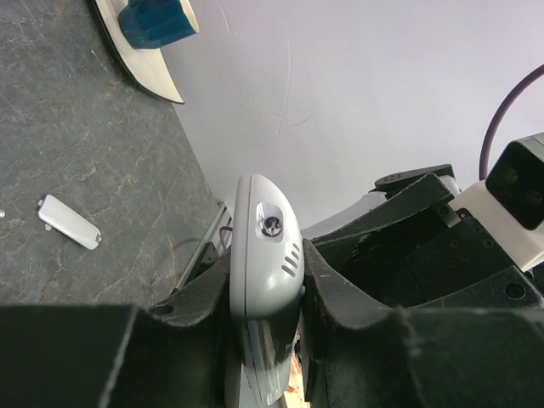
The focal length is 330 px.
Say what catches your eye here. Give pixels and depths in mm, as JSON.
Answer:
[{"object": "remote", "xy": [263, 246], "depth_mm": 84}]

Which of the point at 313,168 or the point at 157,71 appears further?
the point at 313,168

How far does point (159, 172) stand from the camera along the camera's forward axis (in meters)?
0.523

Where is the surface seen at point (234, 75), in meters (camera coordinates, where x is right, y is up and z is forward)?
(-0.092, 0.276, 0.709)

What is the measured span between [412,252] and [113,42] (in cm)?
49.6

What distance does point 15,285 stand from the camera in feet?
0.768

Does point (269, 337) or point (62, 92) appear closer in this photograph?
point (269, 337)

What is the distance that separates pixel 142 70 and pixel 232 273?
590mm

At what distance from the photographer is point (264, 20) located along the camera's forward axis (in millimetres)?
675

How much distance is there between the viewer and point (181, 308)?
7.6cm

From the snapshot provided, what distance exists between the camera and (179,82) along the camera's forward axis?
709mm

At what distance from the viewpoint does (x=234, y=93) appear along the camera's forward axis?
2.363ft

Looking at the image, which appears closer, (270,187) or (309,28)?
(270,187)

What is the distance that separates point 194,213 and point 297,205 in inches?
11.28

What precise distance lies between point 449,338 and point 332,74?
2.457 feet

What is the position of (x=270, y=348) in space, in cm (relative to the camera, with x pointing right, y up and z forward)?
(-0.2, -3.8, 8.9)

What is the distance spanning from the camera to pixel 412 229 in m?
0.218

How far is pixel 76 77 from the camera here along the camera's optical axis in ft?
1.287
